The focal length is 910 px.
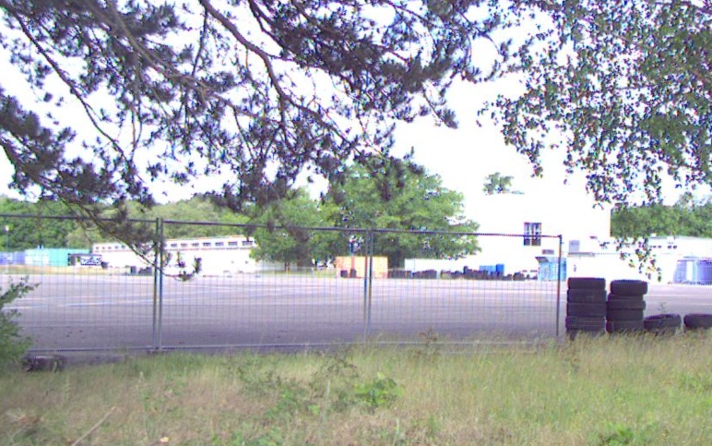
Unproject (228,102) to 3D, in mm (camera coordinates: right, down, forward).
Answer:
(-1438, -1303, 10275)

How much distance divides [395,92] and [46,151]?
4.21m

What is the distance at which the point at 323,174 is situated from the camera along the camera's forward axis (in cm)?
1193

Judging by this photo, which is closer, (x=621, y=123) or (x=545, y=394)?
(x=545, y=394)

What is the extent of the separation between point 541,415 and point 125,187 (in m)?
6.36

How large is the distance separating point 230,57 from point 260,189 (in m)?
1.61

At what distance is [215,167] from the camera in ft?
36.0

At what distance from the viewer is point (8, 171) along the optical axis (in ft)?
35.4

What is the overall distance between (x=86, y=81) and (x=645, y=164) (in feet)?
24.6

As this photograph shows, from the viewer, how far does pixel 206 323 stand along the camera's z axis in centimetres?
1962

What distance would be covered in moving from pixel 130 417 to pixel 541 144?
24.3ft

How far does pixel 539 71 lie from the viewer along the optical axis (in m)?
10.9

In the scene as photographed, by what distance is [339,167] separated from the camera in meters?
11.2

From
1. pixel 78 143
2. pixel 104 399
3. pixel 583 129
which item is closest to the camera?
pixel 104 399

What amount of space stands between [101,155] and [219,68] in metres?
1.70

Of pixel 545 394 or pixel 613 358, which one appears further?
pixel 613 358

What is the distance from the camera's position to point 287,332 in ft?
57.5

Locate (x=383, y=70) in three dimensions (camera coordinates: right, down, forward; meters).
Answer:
(0.33, -1.80, 11.30)

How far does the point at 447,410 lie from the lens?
7201mm

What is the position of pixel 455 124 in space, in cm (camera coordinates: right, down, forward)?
(120, -115, 1112)

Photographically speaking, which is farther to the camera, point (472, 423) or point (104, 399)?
point (104, 399)

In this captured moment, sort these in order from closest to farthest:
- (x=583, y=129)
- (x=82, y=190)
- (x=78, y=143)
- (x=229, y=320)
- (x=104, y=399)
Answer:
1. (x=104, y=399)
2. (x=78, y=143)
3. (x=82, y=190)
4. (x=583, y=129)
5. (x=229, y=320)

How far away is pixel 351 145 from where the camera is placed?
11.9 metres
